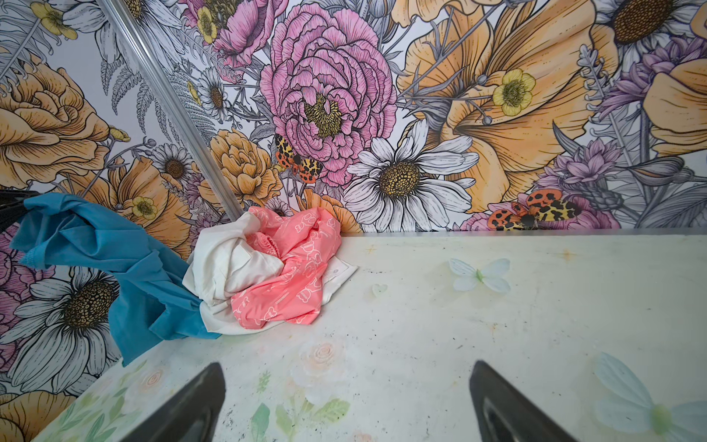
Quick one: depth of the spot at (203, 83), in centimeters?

68.4 cm

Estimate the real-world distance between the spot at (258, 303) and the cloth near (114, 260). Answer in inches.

9.7 in

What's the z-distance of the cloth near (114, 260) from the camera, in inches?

16.3 in

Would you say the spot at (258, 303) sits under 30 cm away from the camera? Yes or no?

No

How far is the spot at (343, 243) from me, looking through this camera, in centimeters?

68.3 cm

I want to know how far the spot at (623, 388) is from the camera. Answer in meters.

0.272 m

